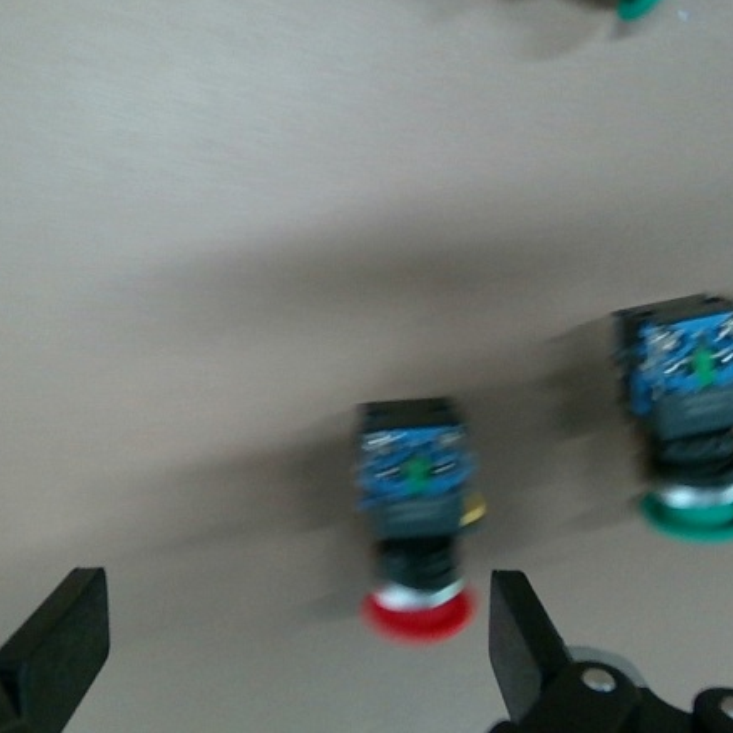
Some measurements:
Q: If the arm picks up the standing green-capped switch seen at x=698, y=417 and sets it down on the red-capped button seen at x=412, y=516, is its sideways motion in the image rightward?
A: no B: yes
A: A
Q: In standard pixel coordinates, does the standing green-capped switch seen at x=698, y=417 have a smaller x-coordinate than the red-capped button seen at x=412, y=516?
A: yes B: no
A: B
